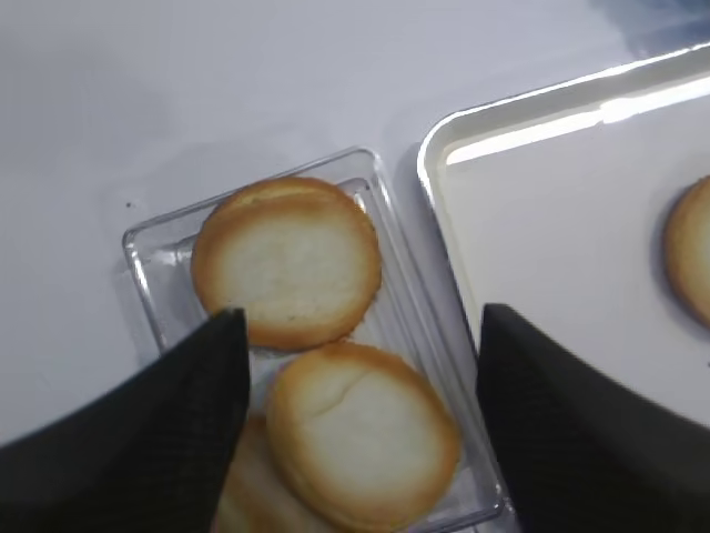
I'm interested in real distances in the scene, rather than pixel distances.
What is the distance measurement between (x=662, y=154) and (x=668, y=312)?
88 mm

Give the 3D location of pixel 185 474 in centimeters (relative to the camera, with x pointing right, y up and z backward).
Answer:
(-2.7, -3.7, -8.6)

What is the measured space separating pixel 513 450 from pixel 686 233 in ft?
0.810

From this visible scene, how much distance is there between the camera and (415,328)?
0.308 m

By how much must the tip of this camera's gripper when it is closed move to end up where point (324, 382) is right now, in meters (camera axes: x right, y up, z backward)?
(-0.017, -0.041, -0.144)

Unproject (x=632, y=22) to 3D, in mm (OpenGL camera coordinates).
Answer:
(157, 124, -312)

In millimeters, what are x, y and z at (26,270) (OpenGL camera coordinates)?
(-194, -17, -323)

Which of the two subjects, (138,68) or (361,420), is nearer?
(361,420)

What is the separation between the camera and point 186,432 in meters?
0.087

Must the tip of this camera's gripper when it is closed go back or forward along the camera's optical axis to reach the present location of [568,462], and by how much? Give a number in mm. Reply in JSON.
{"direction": "back", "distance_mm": 46}

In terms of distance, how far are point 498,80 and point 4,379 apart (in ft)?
1.099

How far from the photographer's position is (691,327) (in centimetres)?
30.1

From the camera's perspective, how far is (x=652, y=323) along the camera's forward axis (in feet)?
0.990

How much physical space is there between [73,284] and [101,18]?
0.522ft

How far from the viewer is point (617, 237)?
1.002 ft

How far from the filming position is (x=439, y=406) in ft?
0.932

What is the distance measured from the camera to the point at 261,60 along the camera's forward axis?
321 mm

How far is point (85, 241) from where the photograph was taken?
321 mm

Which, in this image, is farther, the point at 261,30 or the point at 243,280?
the point at 261,30

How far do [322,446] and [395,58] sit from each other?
0.704ft

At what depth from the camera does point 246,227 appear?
0.242 metres

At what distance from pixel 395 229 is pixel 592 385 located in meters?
0.228

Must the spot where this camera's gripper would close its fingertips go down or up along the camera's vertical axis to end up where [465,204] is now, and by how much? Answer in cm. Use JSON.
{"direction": "up", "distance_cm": 4.9}

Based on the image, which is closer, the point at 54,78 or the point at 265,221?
the point at 265,221

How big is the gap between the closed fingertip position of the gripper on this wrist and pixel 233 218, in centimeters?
14.2
